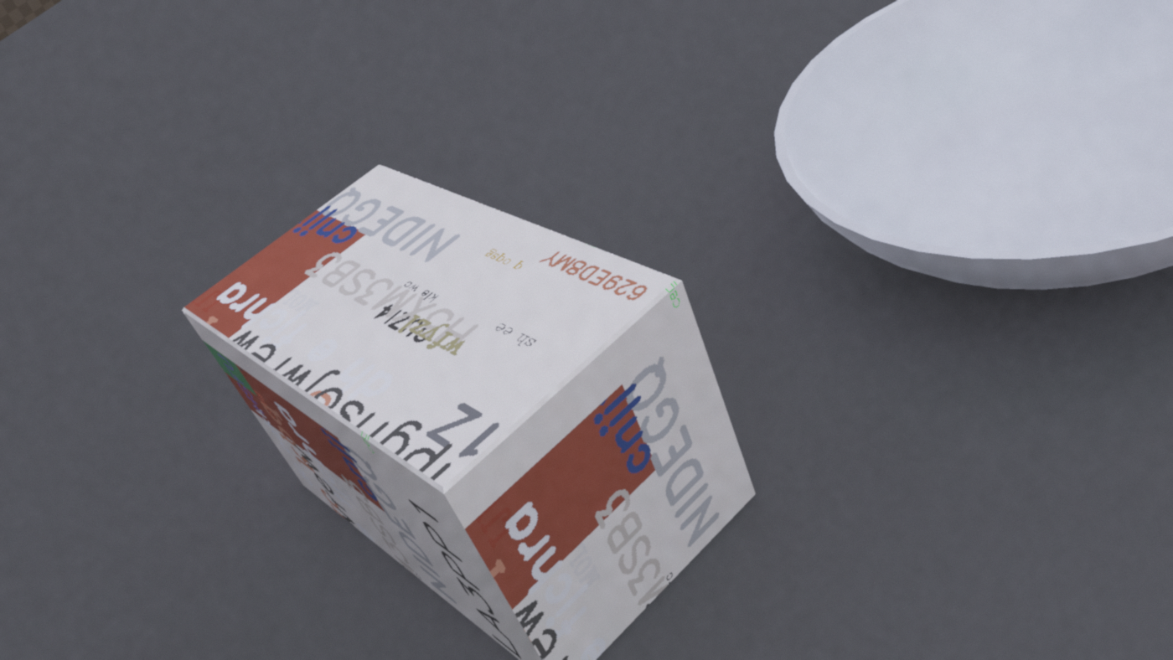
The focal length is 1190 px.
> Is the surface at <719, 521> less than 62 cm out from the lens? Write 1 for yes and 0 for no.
1
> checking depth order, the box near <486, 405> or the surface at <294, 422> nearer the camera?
the box near <486, 405>
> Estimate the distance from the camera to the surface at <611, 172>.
44.1 cm
